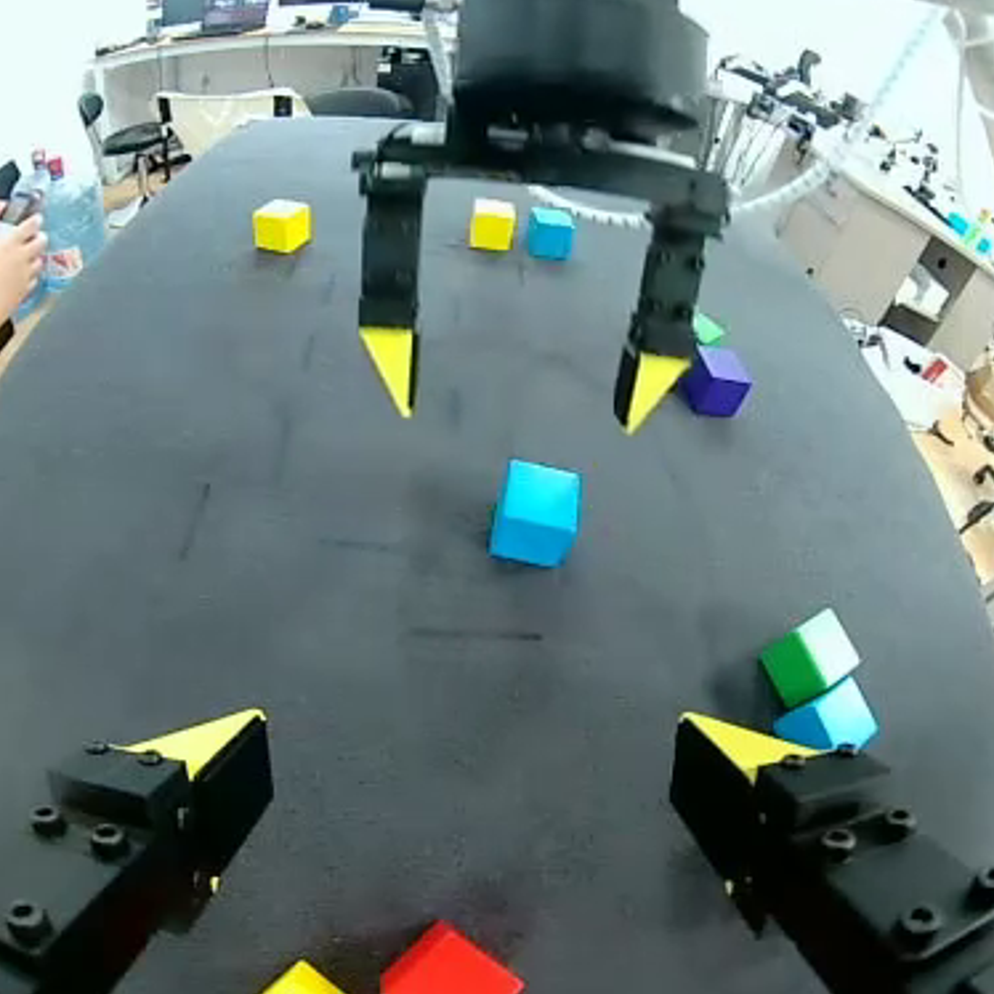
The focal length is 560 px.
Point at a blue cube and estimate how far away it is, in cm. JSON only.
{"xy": [535, 524], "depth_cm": 21.8}
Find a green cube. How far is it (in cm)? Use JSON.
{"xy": [811, 657], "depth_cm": 20.1}
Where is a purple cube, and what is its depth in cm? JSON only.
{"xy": [718, 384], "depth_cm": 29.8}
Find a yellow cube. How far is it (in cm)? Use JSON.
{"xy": [280, 224], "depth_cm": 34.3}
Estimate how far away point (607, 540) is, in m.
0.255
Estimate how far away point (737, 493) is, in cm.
28.6
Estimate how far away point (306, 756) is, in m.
0.182
